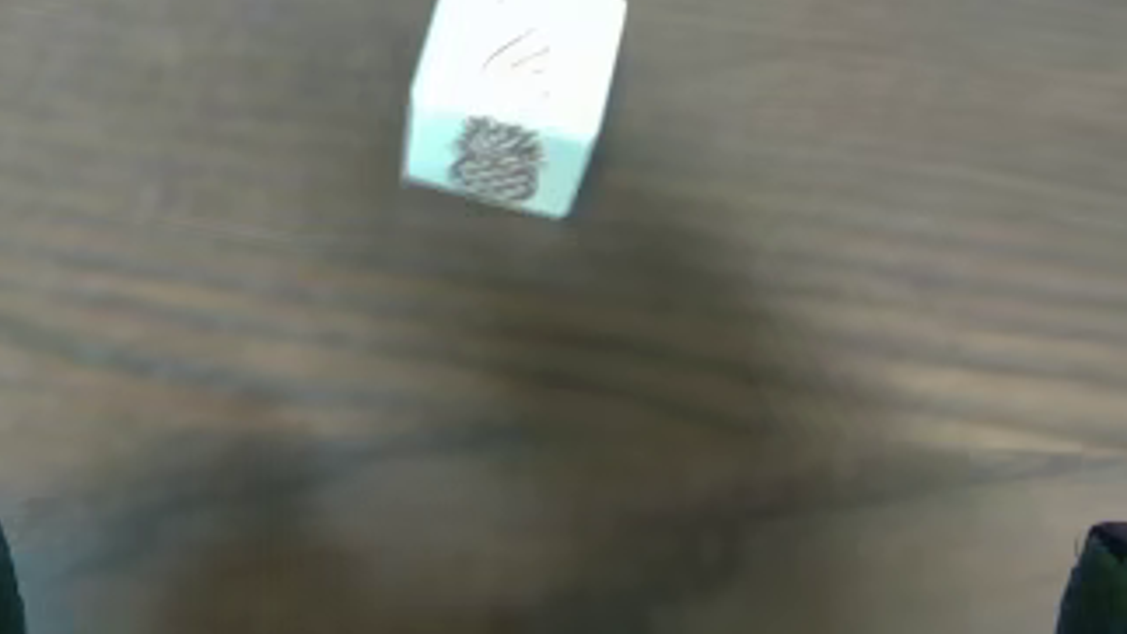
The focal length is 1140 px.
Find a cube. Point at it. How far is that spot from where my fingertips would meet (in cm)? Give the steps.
Where the fingertips would meet: at (519, 578), depth ≈ 9.5 cm
Cube: at (526, 29), depth ≈ 18.7 cm
Forward = object depth − fingertip depth = 18.7 − 9.5 = 9.2 cm
Right of the fingertips ≈ 0.0 cm
Down from the fingertips ≈ -5.8 cm
Distance = √(forward² + right² + down²) = √(9.2² + 0.0² + (-5.8)²) = 10.9 cm
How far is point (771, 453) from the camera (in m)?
0.192
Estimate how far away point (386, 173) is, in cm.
20.7
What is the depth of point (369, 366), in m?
0.189
